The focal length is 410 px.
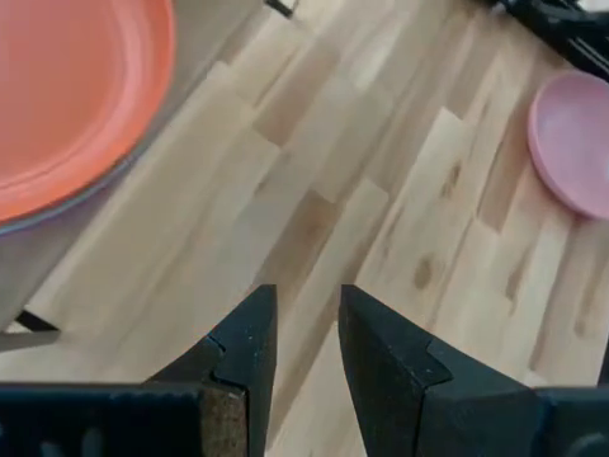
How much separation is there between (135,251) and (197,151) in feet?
0.367

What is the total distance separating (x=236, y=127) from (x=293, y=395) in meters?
0.262

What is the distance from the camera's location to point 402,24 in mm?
518

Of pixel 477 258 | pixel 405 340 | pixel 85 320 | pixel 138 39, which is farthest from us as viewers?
pixel 477 258

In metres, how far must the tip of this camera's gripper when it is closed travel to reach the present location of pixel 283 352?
0.282

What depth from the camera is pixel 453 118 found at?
51.1 centimetres

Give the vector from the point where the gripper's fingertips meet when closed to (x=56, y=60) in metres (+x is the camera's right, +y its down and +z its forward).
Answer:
(-0.134, -0.110, 0.099)

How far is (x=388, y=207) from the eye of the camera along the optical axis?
0.450 m

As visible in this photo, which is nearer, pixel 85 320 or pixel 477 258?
pixel 85 320

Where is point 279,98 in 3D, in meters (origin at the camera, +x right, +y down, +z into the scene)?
(-0.027, -0.137, 0.434)

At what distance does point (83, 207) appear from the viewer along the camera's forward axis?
0.202 meters

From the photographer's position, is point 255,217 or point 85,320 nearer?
point 85,320

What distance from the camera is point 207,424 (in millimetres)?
34

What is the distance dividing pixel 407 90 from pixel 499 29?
195 mm

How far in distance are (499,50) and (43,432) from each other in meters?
0.656

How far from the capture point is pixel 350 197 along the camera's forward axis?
17.18 inches

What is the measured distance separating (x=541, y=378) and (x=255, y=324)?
497 mm

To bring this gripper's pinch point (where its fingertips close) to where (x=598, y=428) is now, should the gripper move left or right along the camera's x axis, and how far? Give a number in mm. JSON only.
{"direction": "right", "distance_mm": 24}

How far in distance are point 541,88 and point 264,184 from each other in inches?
15.16

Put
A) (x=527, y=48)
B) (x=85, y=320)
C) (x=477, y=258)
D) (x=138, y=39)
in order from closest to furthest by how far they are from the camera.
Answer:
(x=138, y=39)
(x=85, y=320)
(x=477, y=258)
(x=527, y=48)

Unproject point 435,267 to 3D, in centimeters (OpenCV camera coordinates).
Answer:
(14.1, 4.2, 45.3)

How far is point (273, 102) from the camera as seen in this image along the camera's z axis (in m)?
0.430

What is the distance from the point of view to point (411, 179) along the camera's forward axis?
0.469m

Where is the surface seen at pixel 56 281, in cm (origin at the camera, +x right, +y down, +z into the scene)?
(-20.4, 4.3, 32.2)

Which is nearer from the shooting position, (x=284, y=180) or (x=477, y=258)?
(x=284, y=180)

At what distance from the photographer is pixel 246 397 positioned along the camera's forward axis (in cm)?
5.5

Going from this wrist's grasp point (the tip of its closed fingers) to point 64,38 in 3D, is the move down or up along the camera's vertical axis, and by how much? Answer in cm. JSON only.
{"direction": "up", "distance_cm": 12.3}
